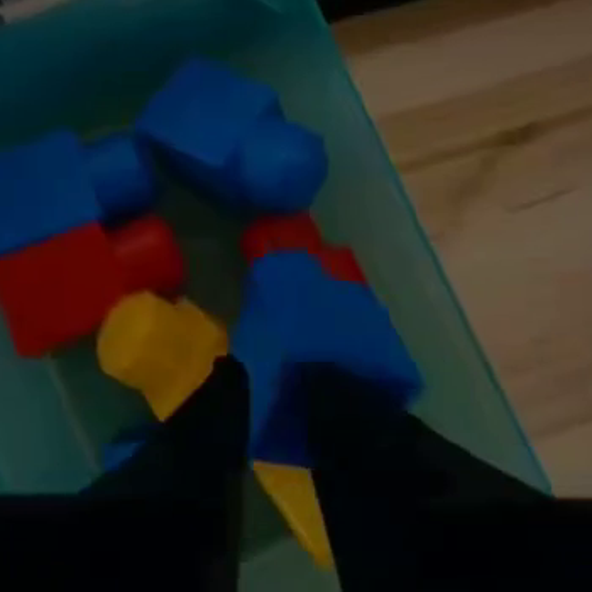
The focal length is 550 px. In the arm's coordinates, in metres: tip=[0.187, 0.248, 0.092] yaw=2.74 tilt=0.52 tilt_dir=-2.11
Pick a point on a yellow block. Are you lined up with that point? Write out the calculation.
Yellow block: pixel (161, 345)
Spot straight below the gripper: (281, 387)
Gap right in the image ≈ -0.027 m
Gap up in the image ≈ 0.012 m
Image right, in the arm's axes = (cos(yaw), sin(yaw)) = (cos(2.74), sin(2.74)) = (-0.920, 0.391)
Image up, in the arm's axes = (-sin(yaw), cos(yaw)) = (-0.391, -0.920)
Move = gap right · image right + gap up · image up = -0.027 · (-0.920, 0.391) + 0.012 · (-0.391, -0.920) = (0.020, -0.022) m
Target = tip + move = (0.187, 0.248) + (0.020, -0.022) = (0.207, 0.226) m
Length of the move = √(0.020² + (-0.022)²) = 0.030 m
Lined up (within 0.02 m)? 0.030 ≥ 0.02, so no
